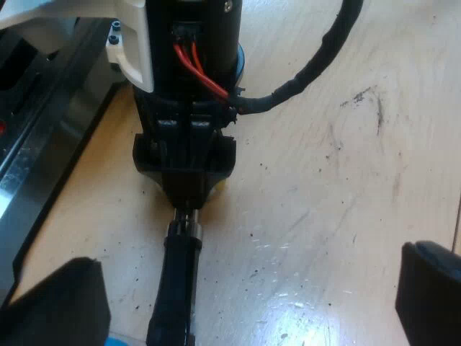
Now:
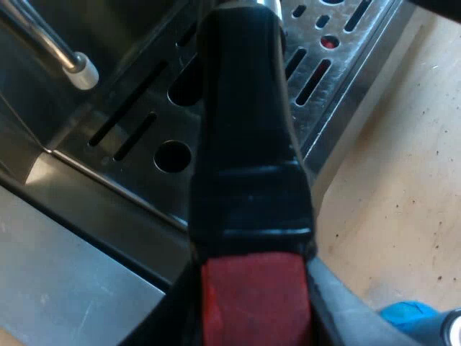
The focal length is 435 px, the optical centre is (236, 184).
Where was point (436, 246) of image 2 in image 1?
[136, 279]
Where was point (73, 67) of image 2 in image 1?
out of view
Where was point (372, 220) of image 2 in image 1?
hidden
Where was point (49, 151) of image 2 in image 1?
out of view
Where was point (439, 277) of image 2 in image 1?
[137, 307]
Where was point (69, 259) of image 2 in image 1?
out of view
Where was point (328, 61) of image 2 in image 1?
out of view
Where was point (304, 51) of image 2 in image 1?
out of view
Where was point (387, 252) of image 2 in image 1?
hidden
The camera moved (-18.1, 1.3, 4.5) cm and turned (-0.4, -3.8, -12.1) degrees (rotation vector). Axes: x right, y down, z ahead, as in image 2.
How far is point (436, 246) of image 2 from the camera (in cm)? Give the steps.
Match in image 1: (136, 279)
Lens distortion: small
Corrected for the turn = (136, 279) rotated by (0.4, 3.8, 12.1) degrees = (149, 255)
Shift in x = 149 - 436 = -287 px
Pixels from centre = 149 - 236 = -87 px
Depth = (focal length * move right - pixels from centre * move ahead) / shift = (435 * (-18.1) - (-87) * 4.5) / (-287) = (-7873.5 - (-391.5)) / (-287) = -7482 / (-287) = 26.1 cm
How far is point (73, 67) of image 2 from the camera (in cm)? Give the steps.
Match in image 1: out of view, so can't triangulate
Depth by eye ≈ 20.1 cm
